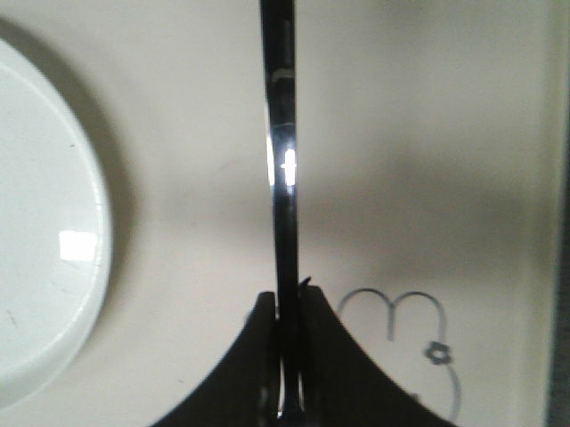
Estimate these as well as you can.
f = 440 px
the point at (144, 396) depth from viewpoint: 213 millimetres.
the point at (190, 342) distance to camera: 209 millimetres.
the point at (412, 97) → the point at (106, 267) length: 157 millimetres.
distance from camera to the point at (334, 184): 197 millimetres.
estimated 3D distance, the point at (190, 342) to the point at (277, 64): 165 millimetres.
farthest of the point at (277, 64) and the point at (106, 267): The point at (106, 267).
